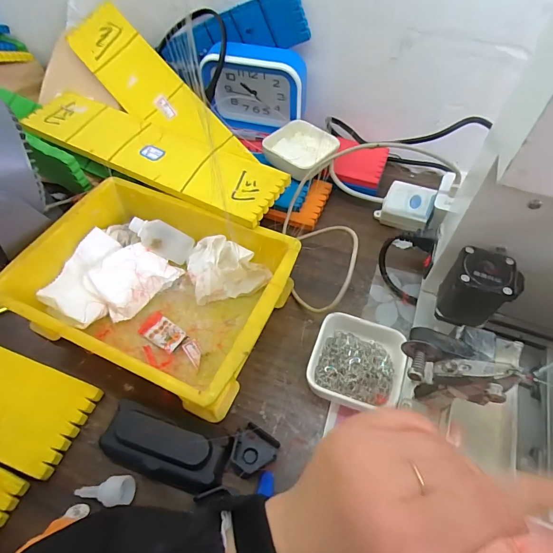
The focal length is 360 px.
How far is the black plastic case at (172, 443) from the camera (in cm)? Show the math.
Opposite edges: (106, 428), (223, 473)
True size ≈ 10.5 cm
Size in the image = √((223 − 106)² + (473 − 428)²) = 125 px
Distance = focal length × true size / size in the image = 360 × 10.5 / 125 = 30.2 cm
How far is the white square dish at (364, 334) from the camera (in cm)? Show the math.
Opposite edges: (312, 348), (403, 378)
True size ≈ 9.1 cm
Size in the image = √((403 − 312)² + (378 − 348)²) = 96 px
Distance = focal length × true size / size in the image = 360 × 9.1 / 96 = 34.1 cm
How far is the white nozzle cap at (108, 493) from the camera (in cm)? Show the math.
Opposite edges: (74, 494), (136, 486)
True size ≈ 5.0 cm
Size in the image = √((136 − 74)² + (494 − 486)²) = 63 px
Distance = focal length × true size / size in the image = 360 × 5.0 / 63 = 28.6 cm
